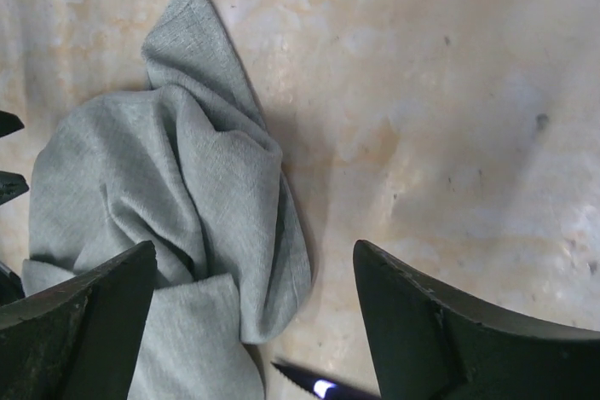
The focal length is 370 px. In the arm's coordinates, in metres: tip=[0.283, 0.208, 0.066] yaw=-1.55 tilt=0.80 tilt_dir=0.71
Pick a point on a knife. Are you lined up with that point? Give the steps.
Knife: pixel (305, 379)
Where the gripper would land if lowered straight down: (311, 214)
Error right in the picture: about -0.001 m
Error up in the picture: about -0.109 m
Picture right, in the arm's axes = (cos(yaw), sin(yaw)) = (cos(-1.55), sin(-1.55)) = (0.021, -1.000)
Picture up, in the arm's axes = (-sin(yaw), cos(yaw)) = (1.000, 0.021)
Move = error right * picture right + error up * picture up = -0.001 * (0.021, -1.000) + (-0.109) * (1.000, 0.021) = (-0.109, -0.001) m
Target = tip + move = (0.283, 0.208) + (-0.109, -0.001) = (0.174, 0.207) m
Distance to move = sqrt((-0.109)^2 + (-0.001)^2) = 0.109 m
Lined up (within 0.02 m)? 0.109 >= 0.02, so no
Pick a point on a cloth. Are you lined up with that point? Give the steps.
Cloth: pixel (157, 169)
Where the gripper would land if lowered straight down: (311, 214)
Error right in the picture: about -0.079 m
Error up in the picture: about 0.020 m
Picture right, in the arm's axes = (cos(yaw), sin(yaw)) = (cos(-1.55), sin(-1.55)) = (0.021, -1.000)
Picture up, in the arm's axes = (-sin(yaw), cos(yaw)) = (1.000, 0.021)
Move = error right * picture right + error up * picture up = -0.079 * (0.021, -1.000) + 0.020 * (1.000, 0.021) = (0.018, 0.079) m
Target = tip + move = (0.283, 0.208) + (0.018, 0.079) = (0.301, 0.287) m
Distance to move = sqrt(0.018^2 + 0.079^2) = 0.081 m
Lined up (within 0.02 m)? 0.081 >= 0.02, so no
